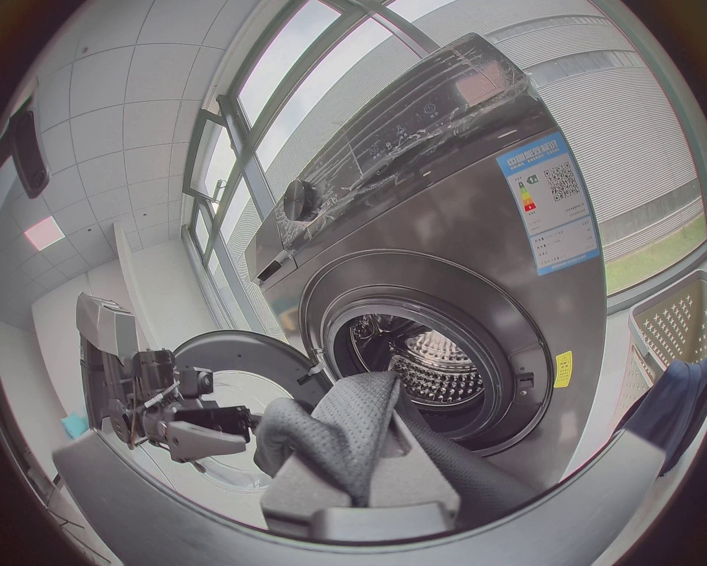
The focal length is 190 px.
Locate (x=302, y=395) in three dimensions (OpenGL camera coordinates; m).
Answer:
(-0.117, -0.256, -0.386)

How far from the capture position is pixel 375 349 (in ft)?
1.966

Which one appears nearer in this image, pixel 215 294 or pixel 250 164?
pixel 250 164

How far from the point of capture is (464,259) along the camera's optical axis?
172mm

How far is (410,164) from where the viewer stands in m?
0.161

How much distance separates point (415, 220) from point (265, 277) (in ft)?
1.172

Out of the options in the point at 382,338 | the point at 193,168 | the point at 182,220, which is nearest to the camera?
the point at 382,338

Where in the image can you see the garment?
[332,435]

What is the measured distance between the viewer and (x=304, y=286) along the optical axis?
1.120 ft

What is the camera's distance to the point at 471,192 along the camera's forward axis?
5.69 inches

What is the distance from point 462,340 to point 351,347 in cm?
28.7

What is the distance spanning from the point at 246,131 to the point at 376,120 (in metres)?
2.019

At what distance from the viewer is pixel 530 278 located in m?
0.138

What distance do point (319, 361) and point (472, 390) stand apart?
34.9cm

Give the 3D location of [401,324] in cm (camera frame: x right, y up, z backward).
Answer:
(15.9, -13.9, -61.5)

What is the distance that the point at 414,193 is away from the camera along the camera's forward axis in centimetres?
17.4

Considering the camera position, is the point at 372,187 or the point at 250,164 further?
the point at 250,164

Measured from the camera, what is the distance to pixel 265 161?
1418mm
